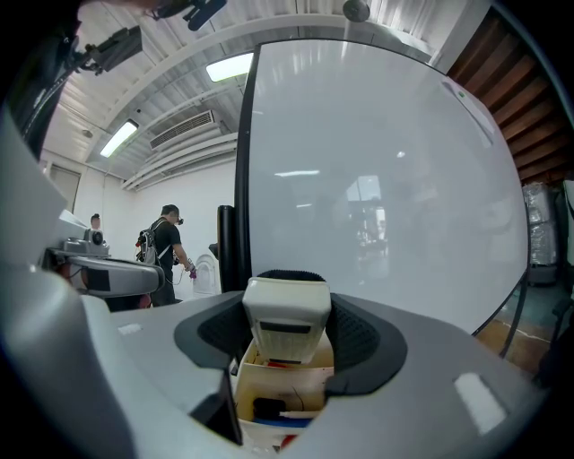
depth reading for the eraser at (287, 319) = 0.07 metres.
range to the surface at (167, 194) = 2.22 metres.
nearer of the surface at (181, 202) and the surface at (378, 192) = The surface at (378, 192).
